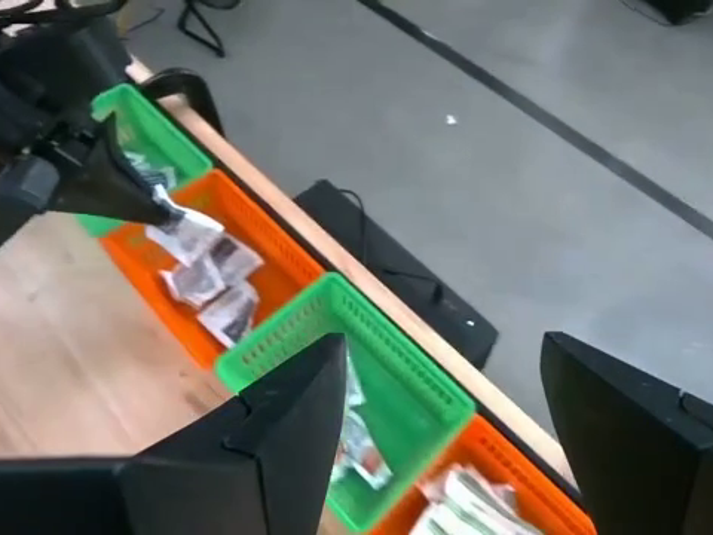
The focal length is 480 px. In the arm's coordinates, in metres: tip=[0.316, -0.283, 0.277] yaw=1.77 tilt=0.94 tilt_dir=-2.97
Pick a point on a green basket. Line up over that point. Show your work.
Green basket: pixel (418, 410)
Going straight down, the gripper lands at: (407, 505)
Error right in the image ≈ 0.009 m
Error up in the image ≈ 0.070 m
Image right, in the arm's axes = (cos(yaw), sin(yaw)) = (cos(1.77), sin(1.77)) = (-0.198, 0.980)
Image up, in the arm's axes = (-sin(yaw), cos(yaw)) = (-0.980, -0.198)
Move = error right × image right + error up × image up = 0.009 × (-0.198, 0.980) + 0.070 × (-0.980, -0.198) = (-0.070, -0.005) m
Goal = tip + move = (0.316, -0.283) + (-0.070, -0.005) = (0.246, -0.288) m
Length of the move = √((-0.070)² + (-0.005)²) = 0.070 m
Lined up already (within 0.02 m)? 0.070 ≥ 0.02, so no
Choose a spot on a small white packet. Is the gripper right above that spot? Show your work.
Small white packet: pixel (226, 317)
Going straight down, the gripper lands at: (407, 505)
Error right in the image ≈ -0.152 m
Error up in the image ≈ 0.142 m
Image right, in the arm's axes = (cos(yaw), sin(yaw)) = (cos(1.77), sin(1.77)) = (-0.198, 0.980)
Image up, in the arm's axes = (-sin(yaw), cos(yaw)) = (-0.980, -0.198)
Move = error right × image right + error up × image up = -0.152 × (-0.198, 0.980) + 0.142 × (-0.980, -0.198) = (-0.109, -0.177) m
Goal = tip + move = (0.316, -0.283) + (-0.109, -0.177) = (0.207, -0.460) m
Length of the move = √((-0.109)² + (-0.177)²) = 0.208 m
Lined up (within 0.02 m)? 0.208 ≥ 0.02, so no
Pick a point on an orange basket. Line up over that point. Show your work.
Orange basket: pixel (213, 195)
Going straight down, the gripper lands at: (407, 505)
Error right in the image ≈ -0.176 m
Error up in the image ≈ 0.246 m
Image right, in the arm's axes = (cos(yaw), sin(yaw)) = (cos(1.77), sin(1.77)) = (-0.198, 0.980)
Image up, in the arm's axes = (-sin(yaw), cos(yaw)) = (-0.980, -0.198)
Move = error right × image right + error up × image up = -0.176 × (-0.198, 0.980) + 0.246 × (-0.980, -0.198) = (-0.206, -0.221) m
Goal = tip + move = (0.316, -0.283) + (-0.206, -0.221) = (0.110, -0.504) m
Length of the move = √((-0.206)² + (-0.221)²) = 0.302 m
Lined up already (within 0.02 m)? 0.302 ≥ 0.02, so no
